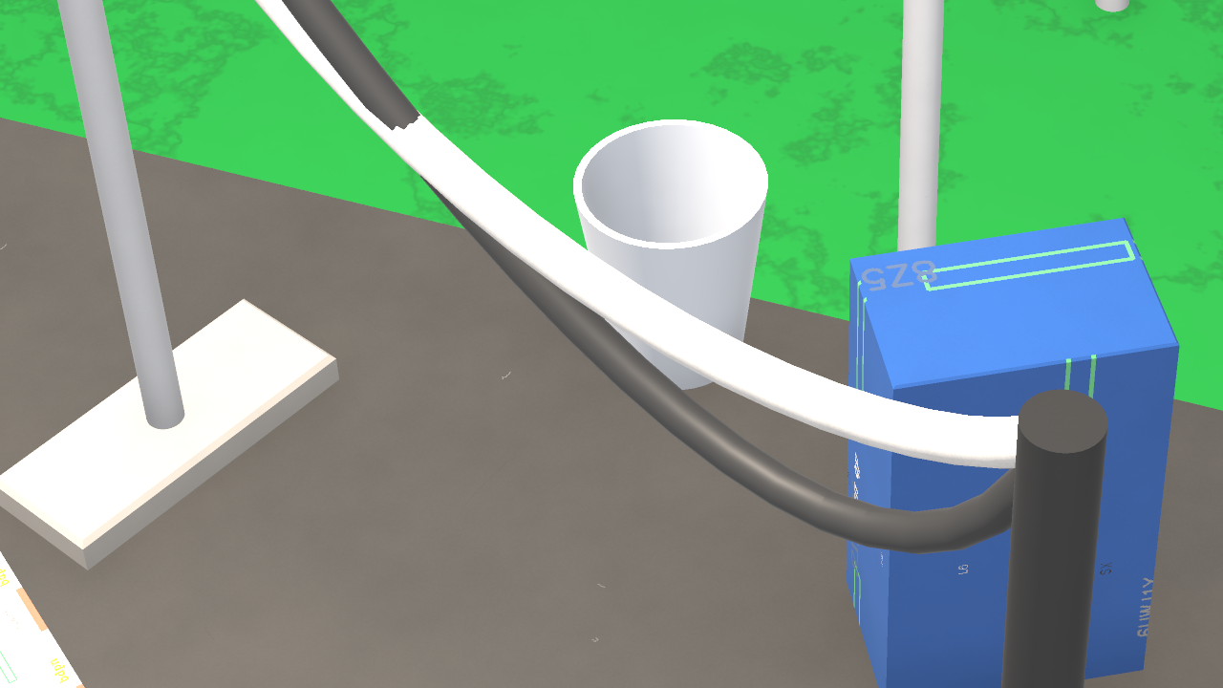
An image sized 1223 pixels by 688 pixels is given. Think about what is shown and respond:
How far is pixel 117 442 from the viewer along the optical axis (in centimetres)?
114.6

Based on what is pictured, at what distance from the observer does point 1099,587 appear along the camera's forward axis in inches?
40.65

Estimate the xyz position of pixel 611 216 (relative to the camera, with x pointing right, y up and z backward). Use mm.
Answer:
(0, 47, -1167)

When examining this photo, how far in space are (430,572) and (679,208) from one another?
17.2 centimetres

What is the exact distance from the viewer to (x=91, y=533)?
1.114 meters

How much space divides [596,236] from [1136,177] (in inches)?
54.67

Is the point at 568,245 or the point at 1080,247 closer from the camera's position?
the point at 568,245

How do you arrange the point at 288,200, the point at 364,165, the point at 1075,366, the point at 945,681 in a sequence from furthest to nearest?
the point at 364,165, the point at 288,200, the point at 945,681, the point at 1075,366

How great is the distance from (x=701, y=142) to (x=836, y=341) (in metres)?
0.094

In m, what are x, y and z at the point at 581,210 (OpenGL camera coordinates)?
(-0.011, 0.047, -1.126)

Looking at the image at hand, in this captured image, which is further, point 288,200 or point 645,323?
point 288,200

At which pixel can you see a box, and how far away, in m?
(990, 362), 0.957 m

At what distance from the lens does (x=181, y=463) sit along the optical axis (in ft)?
3.730

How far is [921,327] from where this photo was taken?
96.9 cm

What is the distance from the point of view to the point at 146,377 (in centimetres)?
113.2

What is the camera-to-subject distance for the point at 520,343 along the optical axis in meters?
1.195

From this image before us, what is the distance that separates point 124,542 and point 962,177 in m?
1.415

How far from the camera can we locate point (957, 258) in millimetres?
991
